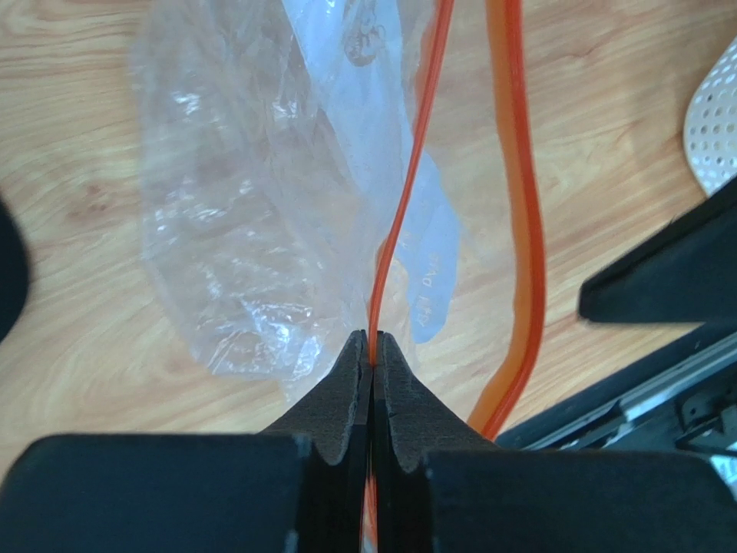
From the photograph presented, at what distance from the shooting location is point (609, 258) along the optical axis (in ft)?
1.273

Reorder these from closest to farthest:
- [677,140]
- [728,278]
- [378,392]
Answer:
[378,392] → [728,278] → [677,140]

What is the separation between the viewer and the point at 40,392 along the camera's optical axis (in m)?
0.305

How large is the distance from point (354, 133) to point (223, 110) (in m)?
0.081

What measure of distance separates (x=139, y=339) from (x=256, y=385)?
0.080 m

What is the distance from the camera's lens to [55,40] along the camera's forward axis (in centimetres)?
27.4

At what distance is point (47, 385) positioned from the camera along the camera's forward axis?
30.5 cm

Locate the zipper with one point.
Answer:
[401,207]

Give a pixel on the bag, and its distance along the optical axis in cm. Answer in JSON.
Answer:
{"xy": [247, 231], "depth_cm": 31.7}

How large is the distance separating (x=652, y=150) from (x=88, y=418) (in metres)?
0.443

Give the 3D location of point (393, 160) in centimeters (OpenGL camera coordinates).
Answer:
(1.7, 7.7, -33.2)

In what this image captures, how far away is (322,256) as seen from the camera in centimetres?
33.2

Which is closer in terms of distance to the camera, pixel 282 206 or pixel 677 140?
pixel 282 206

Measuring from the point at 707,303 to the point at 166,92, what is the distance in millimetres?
288

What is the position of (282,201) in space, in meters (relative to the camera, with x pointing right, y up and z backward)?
(-0.055, 0.048, -0.318)

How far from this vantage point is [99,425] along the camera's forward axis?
0.316m

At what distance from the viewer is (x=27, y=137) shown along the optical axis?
0.279m

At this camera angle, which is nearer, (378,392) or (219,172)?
(378,392)

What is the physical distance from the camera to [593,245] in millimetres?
382
